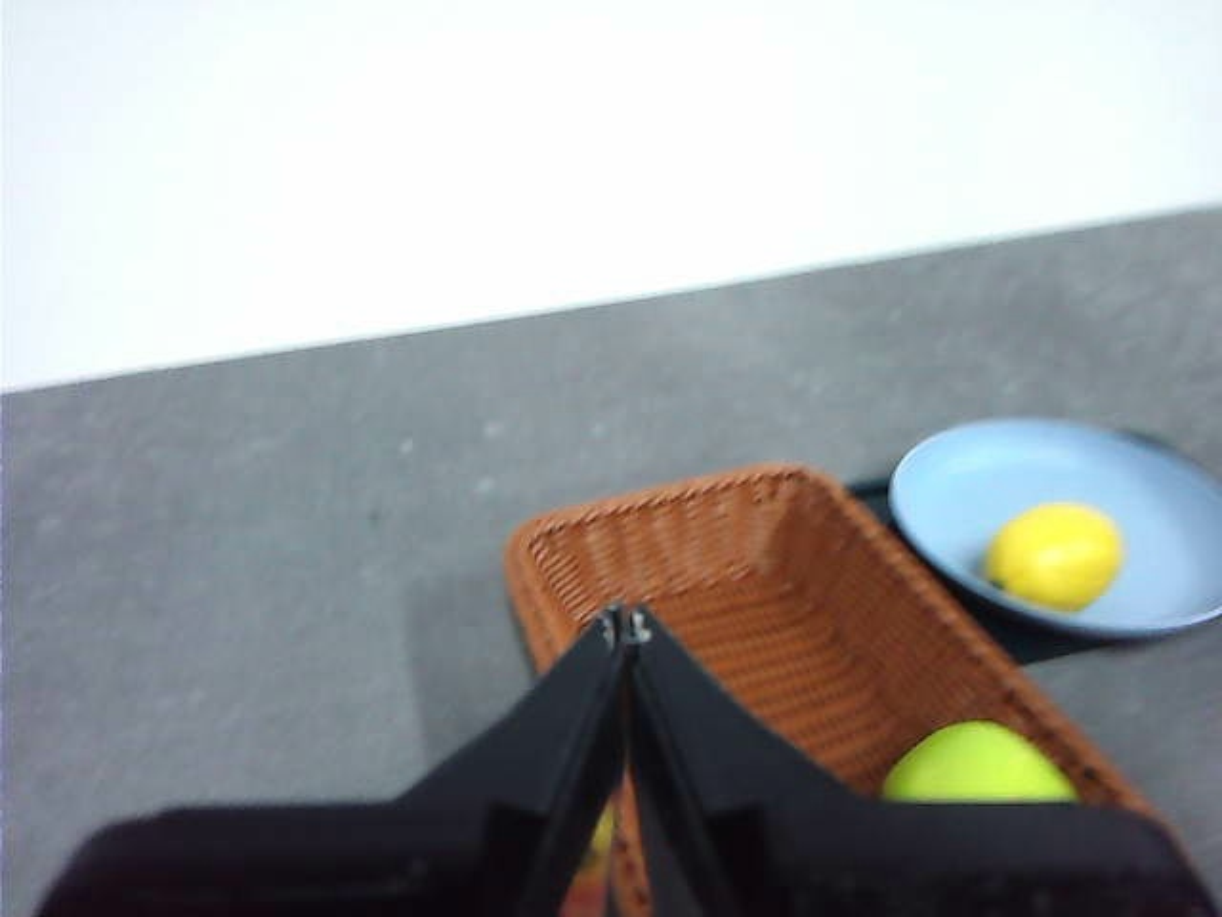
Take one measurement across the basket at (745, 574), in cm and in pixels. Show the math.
Physical size ~ 26.1 cm
Edges: (541, 518), (1066, 719)
Apparent size = sqrt((1066 - 541)**2 + (719 - 518)**2) = 562 px
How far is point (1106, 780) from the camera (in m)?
0.33
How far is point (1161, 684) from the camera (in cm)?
44.3
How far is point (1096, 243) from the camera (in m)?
0.91
